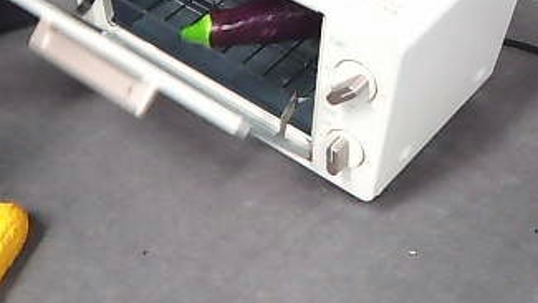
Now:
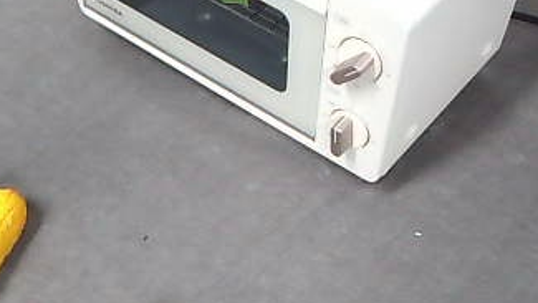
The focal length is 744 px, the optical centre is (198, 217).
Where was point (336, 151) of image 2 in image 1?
[332, 170]
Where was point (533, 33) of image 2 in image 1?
[525, 60]
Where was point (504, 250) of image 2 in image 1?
[495, 269]
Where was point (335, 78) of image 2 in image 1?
[331, 99]
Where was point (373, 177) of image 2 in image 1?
[368, 197]
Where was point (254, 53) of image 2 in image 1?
[252, 77]
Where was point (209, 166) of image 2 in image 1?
[208, 184]
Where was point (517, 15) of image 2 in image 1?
[509, 42]
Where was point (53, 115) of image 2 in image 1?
[56, 132]
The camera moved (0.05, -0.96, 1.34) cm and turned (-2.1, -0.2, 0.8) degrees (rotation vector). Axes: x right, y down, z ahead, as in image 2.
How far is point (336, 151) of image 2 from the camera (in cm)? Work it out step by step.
Same point in image 1: (332, 170)
Lens distortion: small
With the camera's turn undone = (332, 170) rotated by (2.1, 0.2, -0.8) degrees = (334, 141)
Disparity in y = 141 - 151 = -10 px
Pixels from centre = 141 - 217 = -76 px
Depth = (focal length * move down - pixels from centre * move ahead) / disparity = (744 * (-0.96) - (-76) * 1.34) / (-10) = (-714.24 - (-101.84)) / (-10) = -612.4 / (-10) = 61.2 cm
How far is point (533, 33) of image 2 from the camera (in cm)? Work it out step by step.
Same point in image 1: (525, 60)
Lens distortion: small
With the camera's turn undone = (525, 60) rotated by (2.1, 0.2, -0.8) degrees = (528, 26)
Disparity in y = 26 - 33 = -7 px, too small to triangulate
Depth by eye ~ 74.9 cm
